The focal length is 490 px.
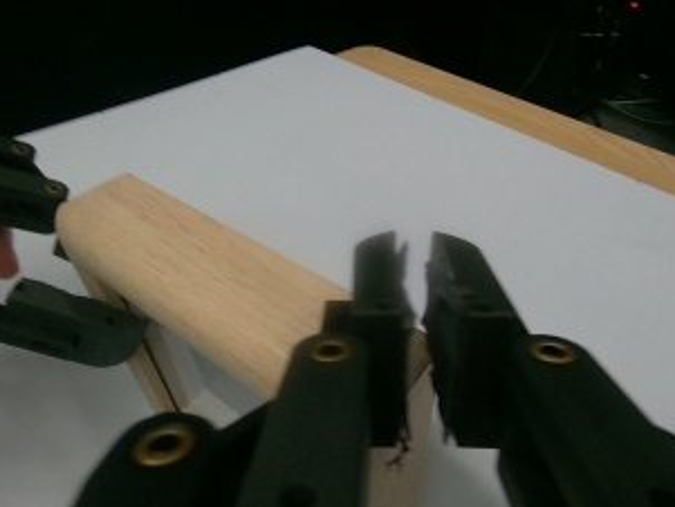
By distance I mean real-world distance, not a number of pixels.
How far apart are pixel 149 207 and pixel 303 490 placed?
0.398 feet

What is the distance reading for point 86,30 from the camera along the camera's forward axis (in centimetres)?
74.9

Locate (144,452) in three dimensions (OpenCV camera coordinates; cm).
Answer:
(-2.1, 2.2, 5.5)

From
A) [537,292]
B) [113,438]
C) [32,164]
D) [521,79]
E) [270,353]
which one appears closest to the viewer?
[270,353]

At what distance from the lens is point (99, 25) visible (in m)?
0.76

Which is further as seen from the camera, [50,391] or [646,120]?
[646,120]

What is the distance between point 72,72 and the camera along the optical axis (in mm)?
762

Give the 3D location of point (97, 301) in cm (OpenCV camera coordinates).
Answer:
(-7.5, 1.5, 15.6)

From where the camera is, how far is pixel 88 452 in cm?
22.0

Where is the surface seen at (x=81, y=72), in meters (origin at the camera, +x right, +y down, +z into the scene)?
(-0.394, -0.279, 0.772)

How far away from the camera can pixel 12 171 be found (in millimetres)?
177

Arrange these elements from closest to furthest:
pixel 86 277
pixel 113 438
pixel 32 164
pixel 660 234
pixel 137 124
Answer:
pixel 86 277 → pixel 32 164 → pixel 113 438 → pixel 660 234 → pixel 137 124

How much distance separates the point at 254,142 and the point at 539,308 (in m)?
0.27

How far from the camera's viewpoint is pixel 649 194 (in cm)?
33.9

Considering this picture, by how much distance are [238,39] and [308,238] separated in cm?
75.7

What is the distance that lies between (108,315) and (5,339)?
2.9cm

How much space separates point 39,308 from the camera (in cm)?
14.6

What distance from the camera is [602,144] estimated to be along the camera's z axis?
0.43 meters

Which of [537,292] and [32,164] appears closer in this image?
[32,164]

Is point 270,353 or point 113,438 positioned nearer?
point 270,353

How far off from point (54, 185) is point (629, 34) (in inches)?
75.23

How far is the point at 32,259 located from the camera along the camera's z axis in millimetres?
319

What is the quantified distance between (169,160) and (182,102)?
0.11m
